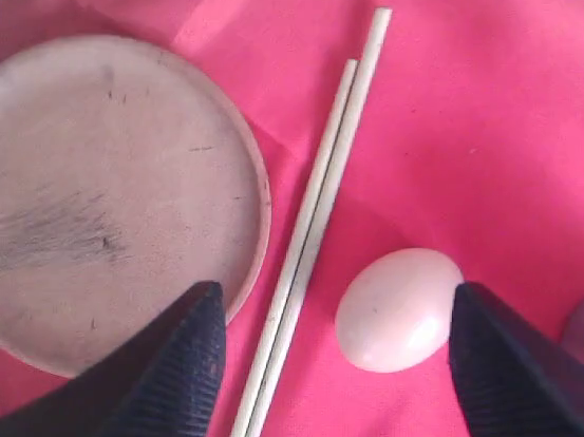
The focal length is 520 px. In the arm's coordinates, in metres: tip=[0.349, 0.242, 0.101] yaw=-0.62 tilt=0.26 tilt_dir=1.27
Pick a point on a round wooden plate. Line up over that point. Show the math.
Round wooden plate: at (134, 192)
Going straight down, the gripper lands at: (355, 223)
Error right in the image ~ -0.098 m
Error up in the image ~ 0.011 m
Image right, in the arm's axes = (cos(yaw), sin(yaw)) = (cos(-0.62), sin(-0.62)) = (0.814, -0.581)
Image up, in the arm's axes = (-sin(yaw), cos(yaw)) = (0.581, 0.814)
Move = error right * image right + error up * image up = -0.098 * (0.814, -0.581) + 0.011 * (0.581, 0.814) = (-0.073, 0.066) m
New position = tip + move = (0.349, 0.242) + (-0.073, 0.066) = (0.276, 0.308) m
Length of the move = sqrt((-0.073)**2 + 0.066**2) = 0.098 m
Lined up before the move (within 0.02 m)? 0.098 >= 0.02, so no
